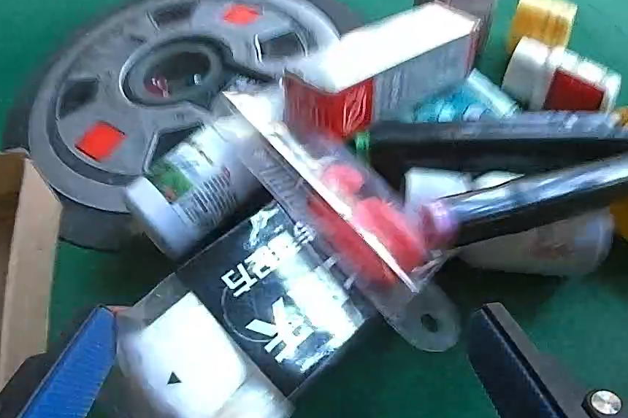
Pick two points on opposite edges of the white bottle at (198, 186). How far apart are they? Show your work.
Physical size ~ 4.1 cm
Endpoints: (145, 230), (241, 153)
Apparent size = sqrt((241 - 145)**2 + (230 - 153)**2) = 123 px
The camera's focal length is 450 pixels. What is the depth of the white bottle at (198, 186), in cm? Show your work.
Depth = focal length * physical size / apparent size = 450 * 4.1 / 123 = 15.0 cm
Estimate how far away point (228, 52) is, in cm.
25.7
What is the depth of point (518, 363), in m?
0.080
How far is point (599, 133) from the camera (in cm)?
15.1
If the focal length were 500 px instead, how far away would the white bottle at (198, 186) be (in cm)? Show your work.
Depth = focal length * physical size / apparent size = 500 * 4.1 / 123 = 16.7 cm
